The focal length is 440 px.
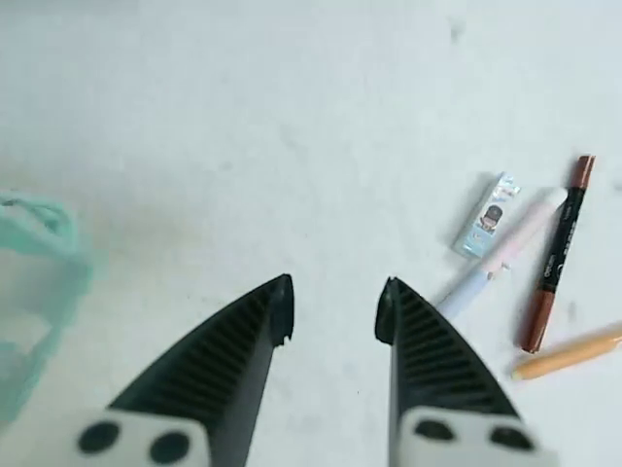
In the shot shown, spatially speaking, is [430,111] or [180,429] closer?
[180,429]

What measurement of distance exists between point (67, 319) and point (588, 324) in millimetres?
345

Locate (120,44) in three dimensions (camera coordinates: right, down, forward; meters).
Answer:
(-0.142, -0.135, 0.314)

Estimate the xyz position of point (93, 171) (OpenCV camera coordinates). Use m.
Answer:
(-0.155, -0.043, 0.302)

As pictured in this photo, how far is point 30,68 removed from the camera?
1.018 ft

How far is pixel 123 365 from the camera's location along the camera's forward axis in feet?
0.944

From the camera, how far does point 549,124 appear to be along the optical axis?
12.24 inches

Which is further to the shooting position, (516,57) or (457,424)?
(516,57)

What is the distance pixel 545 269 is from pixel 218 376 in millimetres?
264

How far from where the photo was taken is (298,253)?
297 millimetres

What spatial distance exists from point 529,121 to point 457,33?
8.2 centimetres

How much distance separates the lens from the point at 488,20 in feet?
1.054

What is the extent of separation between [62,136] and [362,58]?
0.217 m

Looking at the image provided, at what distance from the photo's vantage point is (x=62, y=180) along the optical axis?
30.1 cm

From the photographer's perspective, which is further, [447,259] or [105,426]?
[447,259]

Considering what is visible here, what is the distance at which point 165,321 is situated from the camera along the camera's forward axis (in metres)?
0.290

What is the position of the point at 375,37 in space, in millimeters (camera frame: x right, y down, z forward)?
(40, -142, 318)

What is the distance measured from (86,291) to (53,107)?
0.429 ft

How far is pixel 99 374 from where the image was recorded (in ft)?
0.941

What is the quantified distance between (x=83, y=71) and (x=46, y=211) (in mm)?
102

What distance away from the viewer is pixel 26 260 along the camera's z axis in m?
0.294
